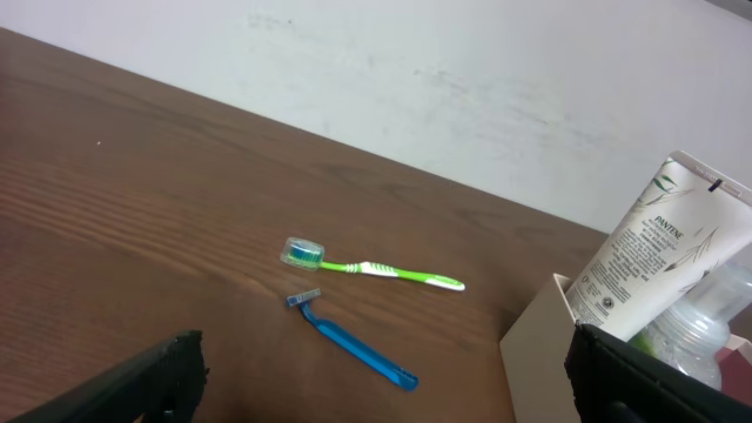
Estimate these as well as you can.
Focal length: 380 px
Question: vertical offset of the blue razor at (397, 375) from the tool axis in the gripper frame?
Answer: Move 6.3 inches down.

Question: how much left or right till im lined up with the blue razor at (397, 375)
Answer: That's 0.6 inches right.

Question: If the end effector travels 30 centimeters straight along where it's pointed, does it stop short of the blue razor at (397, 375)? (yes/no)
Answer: no

